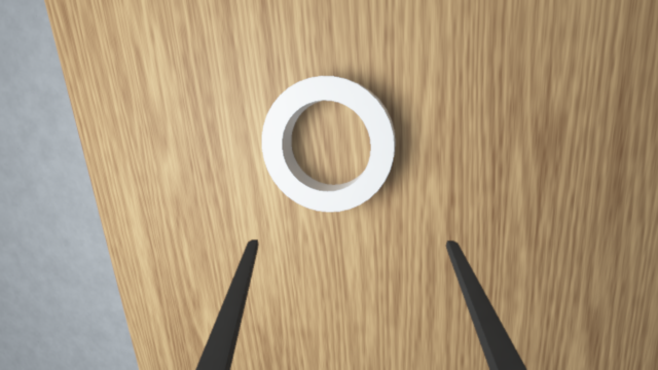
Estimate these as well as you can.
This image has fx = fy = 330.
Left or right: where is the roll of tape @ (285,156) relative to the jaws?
Left.
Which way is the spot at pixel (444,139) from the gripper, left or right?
Right.
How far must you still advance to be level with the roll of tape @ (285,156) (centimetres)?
13.9 centimetres.
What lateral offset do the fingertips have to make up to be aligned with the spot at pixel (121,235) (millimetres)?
250 millimetres left.
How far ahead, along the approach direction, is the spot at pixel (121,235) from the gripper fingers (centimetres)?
16.1 centimetres.
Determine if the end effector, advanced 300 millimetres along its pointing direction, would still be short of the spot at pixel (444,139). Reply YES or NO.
NO.
